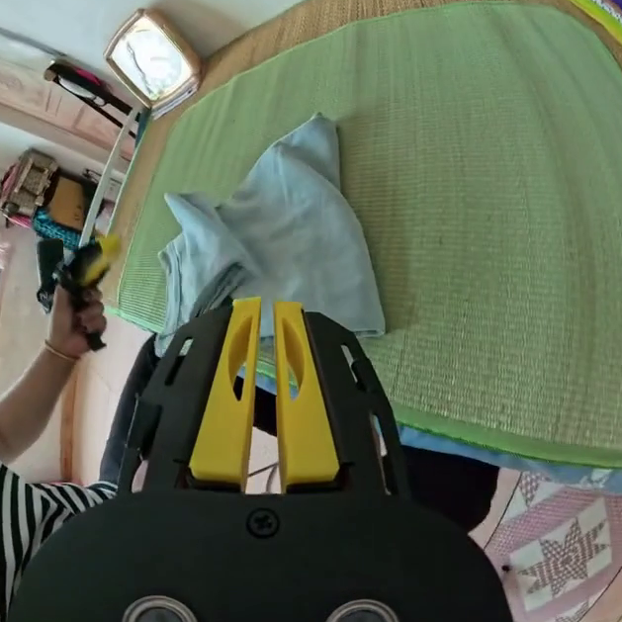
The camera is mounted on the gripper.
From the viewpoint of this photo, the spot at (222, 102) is 60 cm away.
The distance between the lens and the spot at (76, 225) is 184 cm.
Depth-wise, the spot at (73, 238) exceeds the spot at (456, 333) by 164 cm.
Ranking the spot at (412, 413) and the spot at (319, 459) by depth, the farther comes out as the spot at (412, 413).
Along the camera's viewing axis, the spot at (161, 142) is 78 cm out.
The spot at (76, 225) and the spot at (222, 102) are 224 cm apart.
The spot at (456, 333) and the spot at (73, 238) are 291 cm apart.
